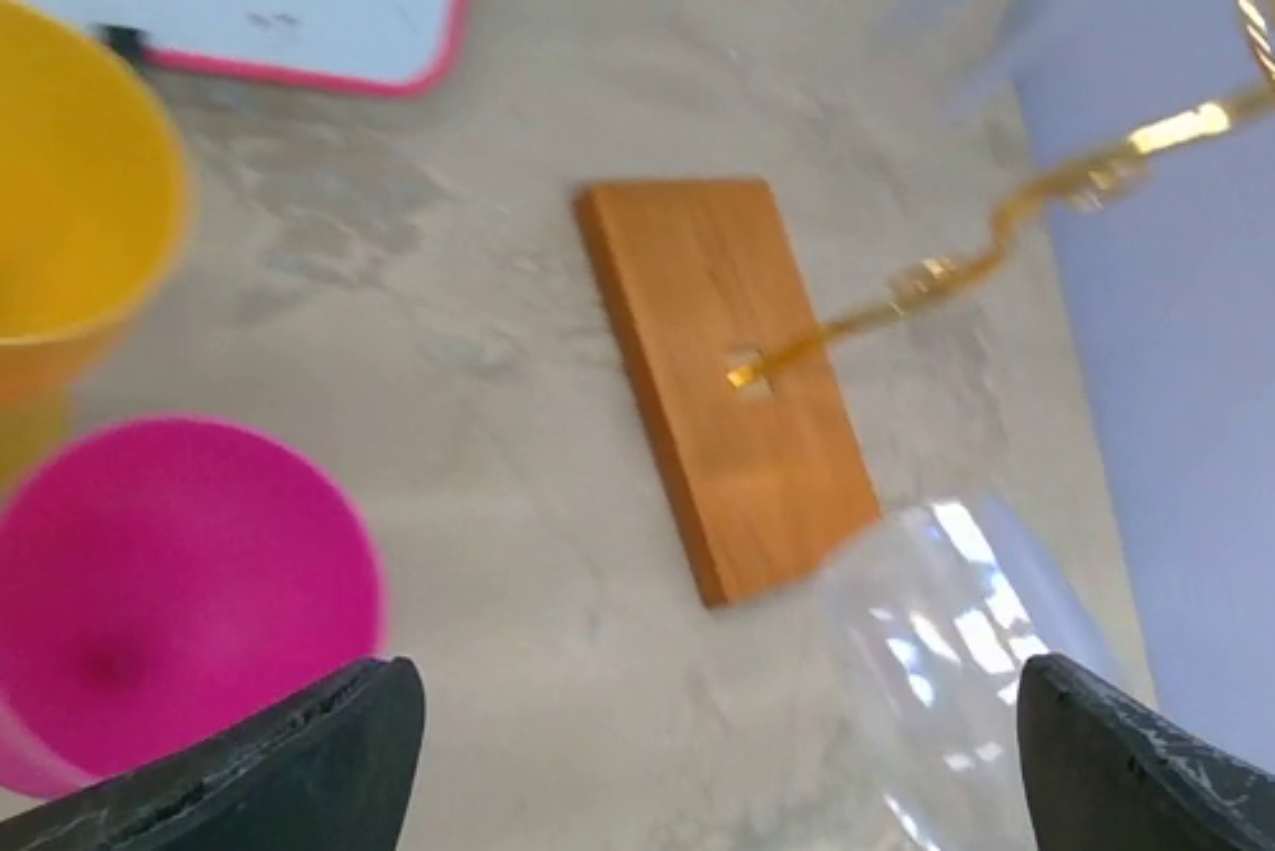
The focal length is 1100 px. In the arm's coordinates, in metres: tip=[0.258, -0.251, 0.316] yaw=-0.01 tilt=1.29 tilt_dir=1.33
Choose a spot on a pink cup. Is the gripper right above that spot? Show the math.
Pink cup: pixel (172, 594)
Where the gripper would land: (172, 825)
Gap right in the image ~ -0.029 m
Gap up in the image ~ 0.056 m
Image right, in the arm's axes = (cos(yaw), sin(yaw)) = (cos(-0.01), sin(-0.01)) = (1.000, -0.010)
Image up, in the arm's axes = (-sin(yaw), cos(yaw)) = (0.010, 1.000)
Move = gap right * image right + gap up * image up = -0.029 * (1.000, -0.010) + 0.056 * (0.010, 1.000) = (-0.028, 0.056) m
Target = tip + move = (0.258, -0.251) + (-0.028, 0.056) = (0.230, -0.195) m
Length of the move = sqrt((-0.028)**2 + 0.056**2) = 0.063 m
Lined up (within 0.02 m)? 0.063 >= 0.02, so no
